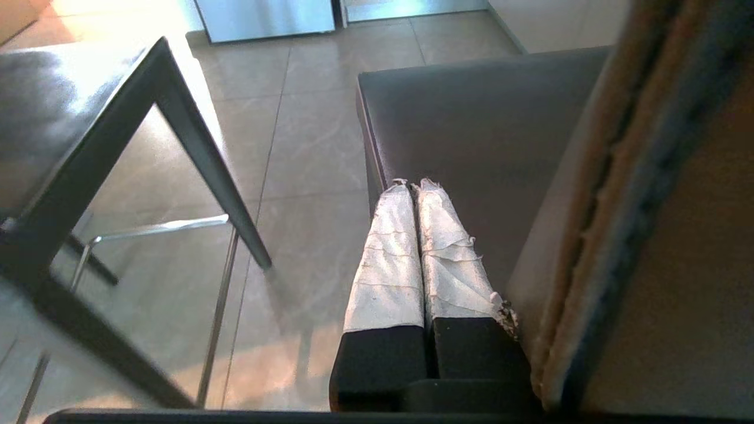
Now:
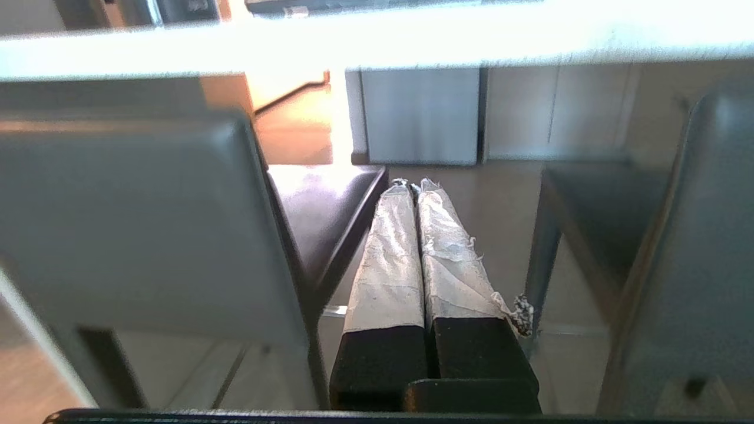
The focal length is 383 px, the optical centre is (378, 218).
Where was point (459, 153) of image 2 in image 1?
[314, 19]
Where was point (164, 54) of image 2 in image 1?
out of view
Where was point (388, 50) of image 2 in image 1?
out of view
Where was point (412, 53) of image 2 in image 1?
out of view
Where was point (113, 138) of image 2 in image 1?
out of view
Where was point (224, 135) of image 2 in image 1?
out of view
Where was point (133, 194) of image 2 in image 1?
out of view
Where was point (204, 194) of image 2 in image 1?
out of view
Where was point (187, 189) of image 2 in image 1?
out of view
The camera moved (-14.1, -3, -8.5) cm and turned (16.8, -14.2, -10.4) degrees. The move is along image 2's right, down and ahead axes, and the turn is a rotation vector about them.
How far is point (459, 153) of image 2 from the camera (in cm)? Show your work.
Match in image 1: (314, 19)
Lens distortion: small
Without the rotation = (314, 19) rotated by (-16.8, 14.2, 10.4) degrees = (435, 147)
Disparity in x = 435 - 459 = -24 px
Pixels from centre = 435 - 378 = 57 px
Depth = (focal length · move right - pixels from centre · move ahead) / disparity = (383 · (-14.1) - 57 · (-8.5)) / (-24) = (-5400.3 - (-484.5)) / (-24) = -4915.8 / (-24) = 204.8 cm
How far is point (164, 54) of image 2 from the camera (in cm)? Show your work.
Match in image 1: out of view, so can't triangulate
Depth ≈ 33.5 cm
